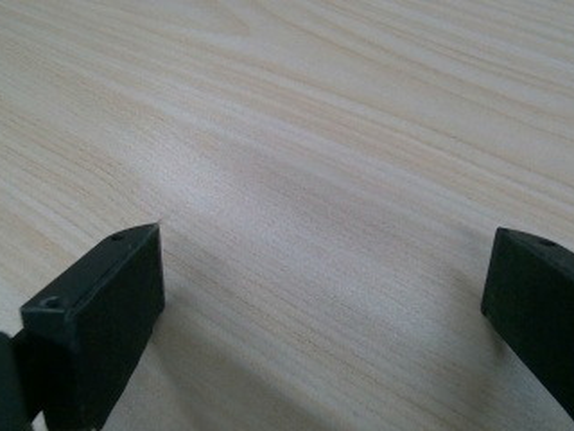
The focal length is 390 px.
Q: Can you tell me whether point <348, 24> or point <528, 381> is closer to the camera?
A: point <528, 381>
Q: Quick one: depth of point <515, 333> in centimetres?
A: 7.8
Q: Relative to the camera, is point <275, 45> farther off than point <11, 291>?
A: yes
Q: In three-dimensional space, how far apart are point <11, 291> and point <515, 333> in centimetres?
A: 12.2
